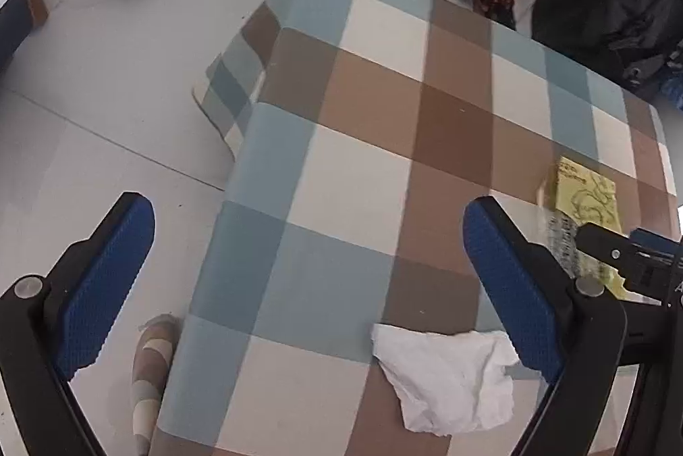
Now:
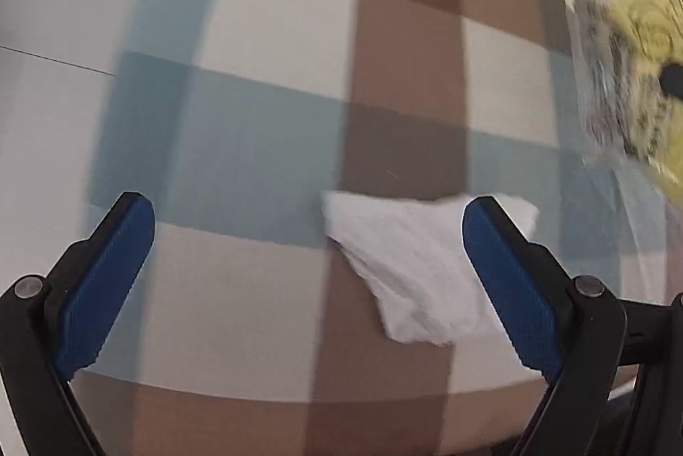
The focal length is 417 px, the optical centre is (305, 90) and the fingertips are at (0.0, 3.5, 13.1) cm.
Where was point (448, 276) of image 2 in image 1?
[453, 388]
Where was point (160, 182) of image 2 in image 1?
[255, 307]
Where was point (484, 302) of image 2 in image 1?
[476, 407]
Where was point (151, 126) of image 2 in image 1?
[249, 264]
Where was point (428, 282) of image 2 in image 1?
[438, 391]
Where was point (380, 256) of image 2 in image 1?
[406, 371]
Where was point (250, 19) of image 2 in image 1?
[330, 187]
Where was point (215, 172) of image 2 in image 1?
[296, 303]
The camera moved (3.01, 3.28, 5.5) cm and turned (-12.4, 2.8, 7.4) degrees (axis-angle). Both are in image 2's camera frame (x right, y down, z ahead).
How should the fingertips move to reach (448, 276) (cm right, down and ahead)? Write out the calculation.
Match in image 1: (453, 388)
Lens distortion: too large to triangulate
Depth ≈ 14.5 cm
Right of the camera ≈ 5.6 cm
Down from the camera ≈ 7.3 cm
Offset = (right, down, depth) − fingertips = (5.6, 7.3, 14.5) − (0.0, 3.5, 13.1) = (5.6, 3.8, 1.4) cm
Between the fingers? no
